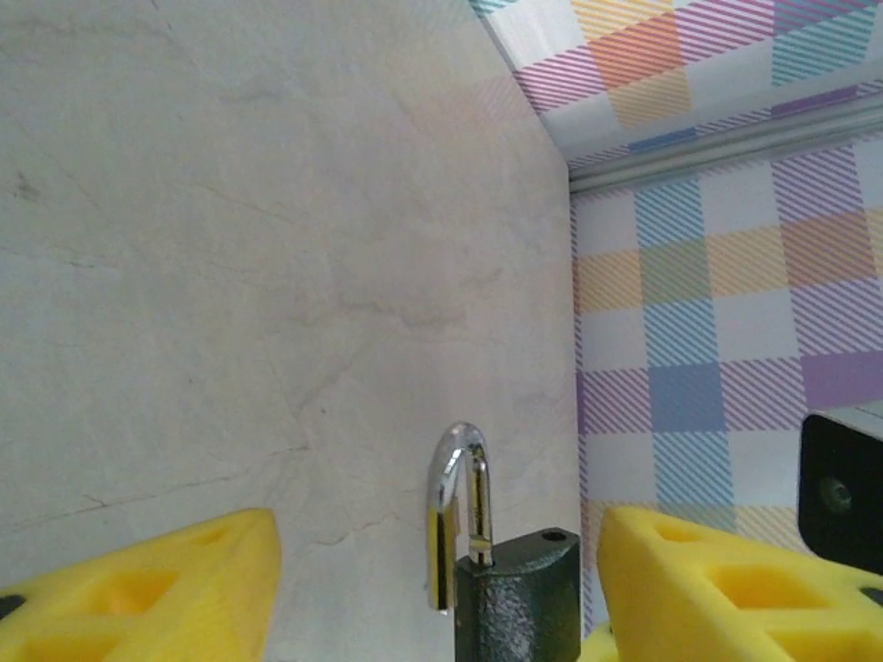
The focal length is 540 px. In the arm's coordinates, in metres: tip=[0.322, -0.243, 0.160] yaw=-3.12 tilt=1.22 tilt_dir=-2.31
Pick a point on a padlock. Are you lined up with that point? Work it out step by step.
Padlock: pixel (511, 592)
Spot straight below the gripper: (9, 521)
Offset right in the image ≈ 0.022 m
Offset up in the image ≈ -0.011 m
Image right, in the arm's axes = (cos(yaw), sin(yaw)) = (cos(-3.12), sin(-3.12)) = (-1.000, -0.022)
Image up, in the arm's axes = (-sin(yaw), cos(yaw)) = (0.022, -1.000)
Move = offset right × image right + offset up × image up = 0.022 × (-1.000, -0.022) + (-0.011) × (0.022, -1.000) = (-0.022, 0.011) m
New position = tip + move = (0.322, -0.243) + (-0.022, 0.011) = (0.300, -0.232) m
Distance to move = √((-0.022)² + 0.011²) = 0.025 m
Lined up (within 0.02 m)? 0.025 ≥ 0.02, so no
